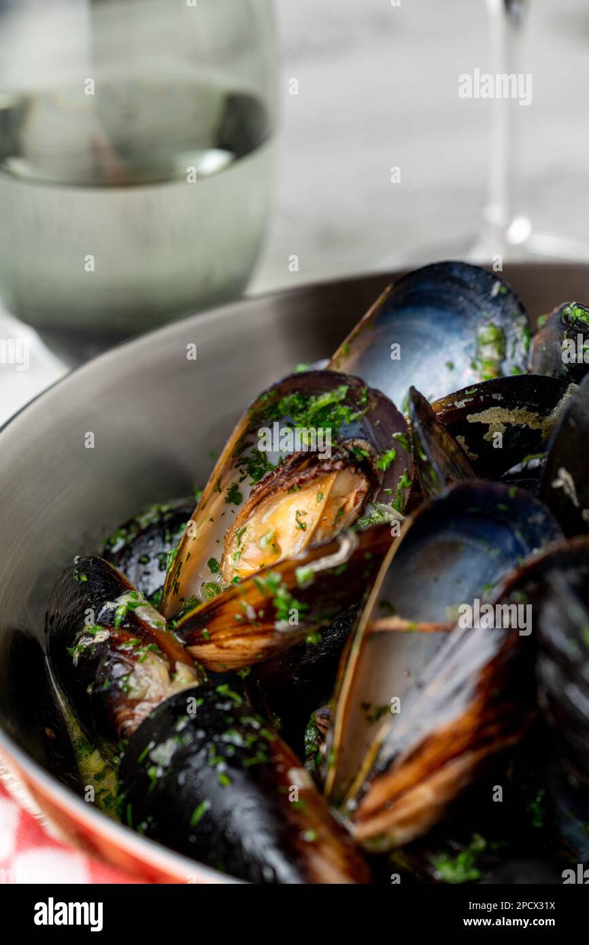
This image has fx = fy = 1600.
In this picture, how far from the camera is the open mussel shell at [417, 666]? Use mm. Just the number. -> 255
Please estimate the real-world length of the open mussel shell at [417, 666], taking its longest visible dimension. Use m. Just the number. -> 0.059
